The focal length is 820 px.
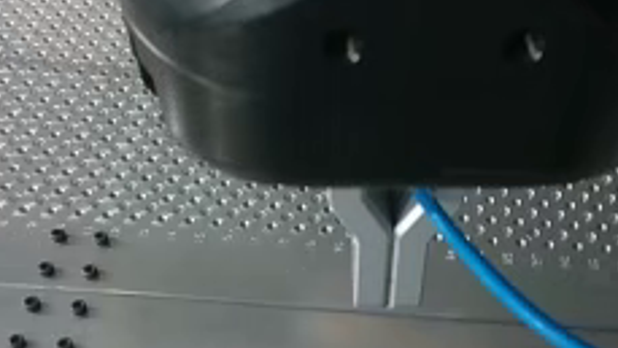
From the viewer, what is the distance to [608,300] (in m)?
0.546

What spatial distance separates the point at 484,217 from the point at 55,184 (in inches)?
12.58

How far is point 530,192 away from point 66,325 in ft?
1.140

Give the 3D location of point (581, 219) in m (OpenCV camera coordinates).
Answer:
(0.201, 0.034, 0.600)

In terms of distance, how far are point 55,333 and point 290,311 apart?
0.151 m

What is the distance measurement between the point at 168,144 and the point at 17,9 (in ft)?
0.778

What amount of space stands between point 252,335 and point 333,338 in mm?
52

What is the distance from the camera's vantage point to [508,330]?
20.82 inches

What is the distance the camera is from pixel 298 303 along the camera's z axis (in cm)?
54.3

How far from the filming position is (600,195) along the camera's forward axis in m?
0.616

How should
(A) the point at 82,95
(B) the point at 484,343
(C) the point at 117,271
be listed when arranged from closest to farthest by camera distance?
(B) the point at 484,343
(C) the point at 117,271
(A) the point at 82,95

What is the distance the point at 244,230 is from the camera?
1.929ft

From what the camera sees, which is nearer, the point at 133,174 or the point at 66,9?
the point at 133,174

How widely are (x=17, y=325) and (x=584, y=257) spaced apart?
0.387 metres

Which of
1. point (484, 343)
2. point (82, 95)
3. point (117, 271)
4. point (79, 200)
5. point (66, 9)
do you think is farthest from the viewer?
point (66, 9)

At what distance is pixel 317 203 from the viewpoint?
0.609m

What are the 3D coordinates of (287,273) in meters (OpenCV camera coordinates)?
(-0.015, 0.069, 0.560)

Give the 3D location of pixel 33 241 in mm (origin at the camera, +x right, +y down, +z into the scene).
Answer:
(-193, 48, 579)

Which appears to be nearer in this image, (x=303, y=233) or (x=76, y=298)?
(x=76, y=298)

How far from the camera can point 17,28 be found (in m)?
0.758

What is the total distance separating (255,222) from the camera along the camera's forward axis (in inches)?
23.37

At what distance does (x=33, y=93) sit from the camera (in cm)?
69.5
